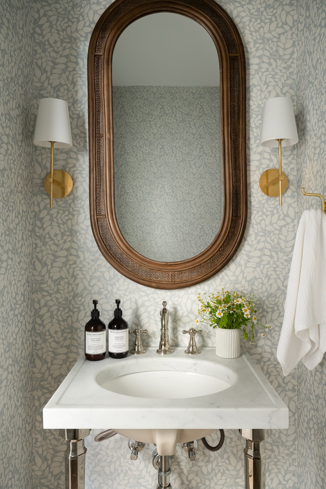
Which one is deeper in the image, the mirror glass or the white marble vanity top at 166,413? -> When the white marble vanity top at 166,413 and the mirror glass are compared by camera distance, the farther is the mirror glass.
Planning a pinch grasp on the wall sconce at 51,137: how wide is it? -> Edge to edge, the wall sconce at 51,137 spans 12 centimeters.
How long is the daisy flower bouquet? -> Judging from the image, the daisy flower bouquet is about 25 centimeters long.
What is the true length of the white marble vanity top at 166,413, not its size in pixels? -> At its longest, the white marble vanity top at 166,413 measures roughly 60 centimeters.
